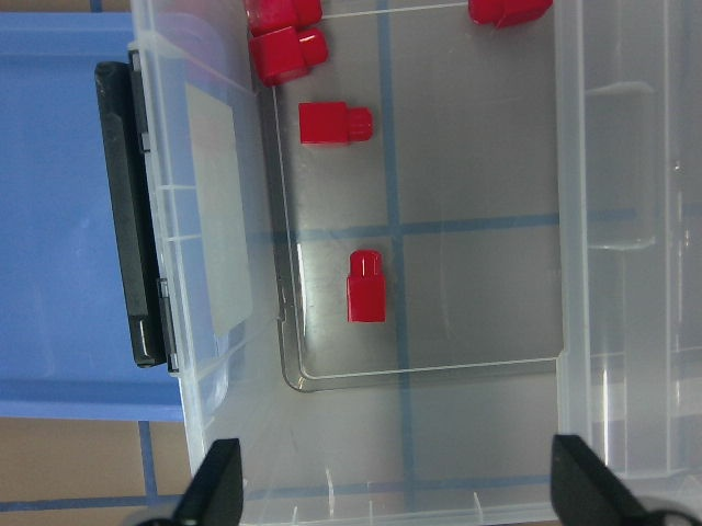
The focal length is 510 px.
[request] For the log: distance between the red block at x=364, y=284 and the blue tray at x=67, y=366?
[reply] 285 millimeters
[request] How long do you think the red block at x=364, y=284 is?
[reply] 58 millimeters
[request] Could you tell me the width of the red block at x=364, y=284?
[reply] 31 millimeters
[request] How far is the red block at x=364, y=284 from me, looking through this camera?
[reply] 409 millimeters
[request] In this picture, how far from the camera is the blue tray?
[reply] 462 millimeters
